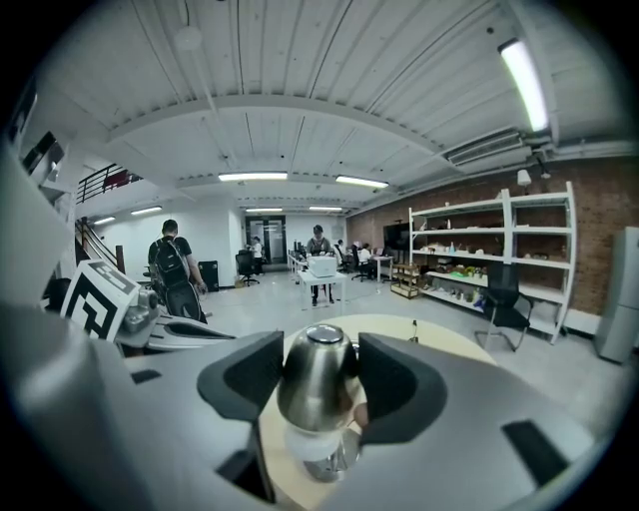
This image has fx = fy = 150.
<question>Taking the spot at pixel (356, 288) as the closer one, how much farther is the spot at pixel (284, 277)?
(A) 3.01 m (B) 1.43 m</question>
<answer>(B) 1.43 m</answer>
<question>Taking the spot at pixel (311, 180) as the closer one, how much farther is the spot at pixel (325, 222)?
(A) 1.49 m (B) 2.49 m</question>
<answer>(B) 2.49 m</answer>
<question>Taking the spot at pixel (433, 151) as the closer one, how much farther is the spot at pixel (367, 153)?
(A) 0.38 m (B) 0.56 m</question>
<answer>(B) 0.56 m</answer>
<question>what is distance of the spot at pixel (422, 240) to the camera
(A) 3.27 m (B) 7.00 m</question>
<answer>(A) 3.27 m</answer>
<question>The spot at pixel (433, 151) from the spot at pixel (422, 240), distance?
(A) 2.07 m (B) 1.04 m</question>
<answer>(A) 2.07 m</answer>
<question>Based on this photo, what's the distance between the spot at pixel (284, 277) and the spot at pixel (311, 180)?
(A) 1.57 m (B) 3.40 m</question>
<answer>(B) 3.40 m</answer>
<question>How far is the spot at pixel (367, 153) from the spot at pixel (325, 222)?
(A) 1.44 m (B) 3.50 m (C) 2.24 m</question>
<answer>(B) 3.50 m</answer>
